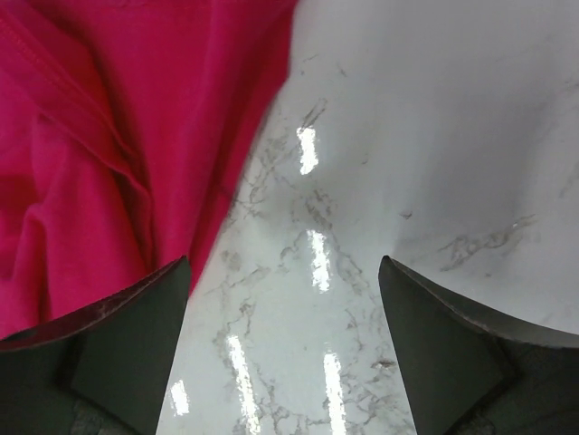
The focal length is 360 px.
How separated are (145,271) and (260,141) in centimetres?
10.0

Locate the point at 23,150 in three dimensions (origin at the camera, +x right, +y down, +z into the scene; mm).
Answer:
(-150, -38, 199)

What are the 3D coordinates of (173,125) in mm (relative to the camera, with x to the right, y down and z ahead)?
(-57, -46, 174)

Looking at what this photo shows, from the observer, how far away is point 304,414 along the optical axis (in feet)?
0.700

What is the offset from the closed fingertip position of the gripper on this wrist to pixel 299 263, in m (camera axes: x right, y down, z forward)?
(0.008, 0.002, 0.029)

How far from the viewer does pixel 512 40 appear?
11.6 centimetres

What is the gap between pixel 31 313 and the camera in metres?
0.233

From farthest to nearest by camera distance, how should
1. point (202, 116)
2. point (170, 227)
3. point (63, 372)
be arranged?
point (170, 227), point (202, 116), point (63, 372)

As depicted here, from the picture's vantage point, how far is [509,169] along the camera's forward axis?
129mm

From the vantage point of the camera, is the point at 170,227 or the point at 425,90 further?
the point at 170,227

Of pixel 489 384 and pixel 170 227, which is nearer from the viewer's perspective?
pixel 489 384

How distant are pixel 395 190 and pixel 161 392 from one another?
116 millimetres

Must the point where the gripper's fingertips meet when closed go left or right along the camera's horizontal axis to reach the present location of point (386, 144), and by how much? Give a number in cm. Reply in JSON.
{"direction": "right", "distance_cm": 4.2}

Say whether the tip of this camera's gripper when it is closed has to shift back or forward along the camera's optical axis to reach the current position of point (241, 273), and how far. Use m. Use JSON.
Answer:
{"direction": "forward", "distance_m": 0.046}

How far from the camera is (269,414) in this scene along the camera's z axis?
22.6 cm

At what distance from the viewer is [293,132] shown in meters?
0.156

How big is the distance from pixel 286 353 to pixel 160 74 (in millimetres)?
162

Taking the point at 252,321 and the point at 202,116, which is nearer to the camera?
the point at 202,116

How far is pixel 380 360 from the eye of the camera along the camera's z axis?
0.179 meters

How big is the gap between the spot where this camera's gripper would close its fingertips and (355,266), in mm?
38

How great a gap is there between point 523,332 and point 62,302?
0.746 feet

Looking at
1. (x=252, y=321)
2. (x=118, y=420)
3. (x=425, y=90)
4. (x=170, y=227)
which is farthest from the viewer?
(x=252, y=321)

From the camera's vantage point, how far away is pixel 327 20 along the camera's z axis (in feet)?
0.446

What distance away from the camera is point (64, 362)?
6.7 centimetres

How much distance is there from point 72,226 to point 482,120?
0.197 m

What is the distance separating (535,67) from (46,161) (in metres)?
0.219

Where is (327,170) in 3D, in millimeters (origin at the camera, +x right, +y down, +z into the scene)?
(18, -21, 156)
